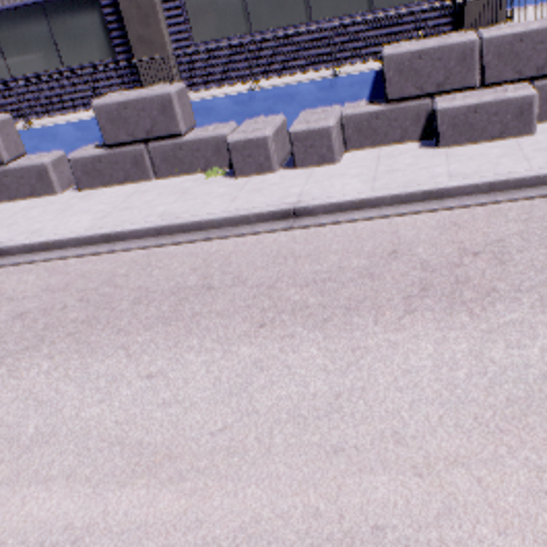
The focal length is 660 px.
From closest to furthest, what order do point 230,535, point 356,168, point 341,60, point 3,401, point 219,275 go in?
point 230,535
point 3,401
point 219,275
point 356,168
point 341,60

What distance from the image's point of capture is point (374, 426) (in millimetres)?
5934

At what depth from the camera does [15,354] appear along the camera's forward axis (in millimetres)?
9265

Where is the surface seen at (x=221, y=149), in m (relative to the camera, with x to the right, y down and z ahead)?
(-1.10, -2.59, 16.16)

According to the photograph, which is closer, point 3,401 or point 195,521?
point 195,521

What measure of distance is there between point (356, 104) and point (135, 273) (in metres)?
6.92

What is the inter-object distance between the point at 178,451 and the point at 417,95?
11.0 meters

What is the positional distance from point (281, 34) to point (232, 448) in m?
12.1

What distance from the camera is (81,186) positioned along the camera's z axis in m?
17.1

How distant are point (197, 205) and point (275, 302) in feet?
16.8

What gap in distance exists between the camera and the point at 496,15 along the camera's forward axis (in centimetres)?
1523

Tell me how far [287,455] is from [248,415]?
88 cm

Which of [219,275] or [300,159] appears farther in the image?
[300,159]

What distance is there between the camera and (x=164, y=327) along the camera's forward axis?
29.9ft

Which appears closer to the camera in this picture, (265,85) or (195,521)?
(195,521)

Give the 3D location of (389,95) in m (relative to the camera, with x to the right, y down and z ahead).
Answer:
(2.51, -3.55, 15.05)

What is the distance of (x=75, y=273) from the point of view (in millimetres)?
12119

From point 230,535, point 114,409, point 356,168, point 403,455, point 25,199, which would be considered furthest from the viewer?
point 25,199

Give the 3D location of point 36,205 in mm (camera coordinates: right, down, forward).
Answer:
(-5466, -1359, 16682)

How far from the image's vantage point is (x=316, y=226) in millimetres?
11900

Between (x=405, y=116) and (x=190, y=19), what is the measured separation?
6.24 m

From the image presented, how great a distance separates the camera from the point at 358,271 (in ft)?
31.5

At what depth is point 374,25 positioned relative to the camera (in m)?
17.2
